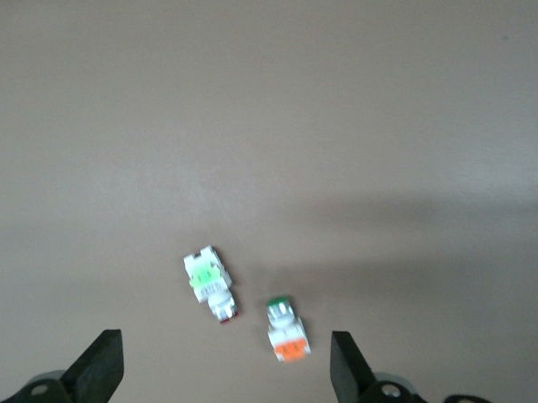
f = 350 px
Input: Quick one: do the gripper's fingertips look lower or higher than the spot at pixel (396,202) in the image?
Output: Lower.
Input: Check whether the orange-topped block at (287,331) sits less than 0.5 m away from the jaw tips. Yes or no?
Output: Yes.
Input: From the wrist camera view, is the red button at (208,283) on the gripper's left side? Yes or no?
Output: Yes.
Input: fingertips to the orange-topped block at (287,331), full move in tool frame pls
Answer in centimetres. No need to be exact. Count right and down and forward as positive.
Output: [5, 8, 21]
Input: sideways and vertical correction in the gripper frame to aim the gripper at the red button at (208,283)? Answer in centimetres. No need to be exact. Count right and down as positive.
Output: [-4, 3]
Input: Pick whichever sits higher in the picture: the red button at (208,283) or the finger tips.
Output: The red button at (208,283).
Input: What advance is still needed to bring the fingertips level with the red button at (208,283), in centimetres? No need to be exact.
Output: 23
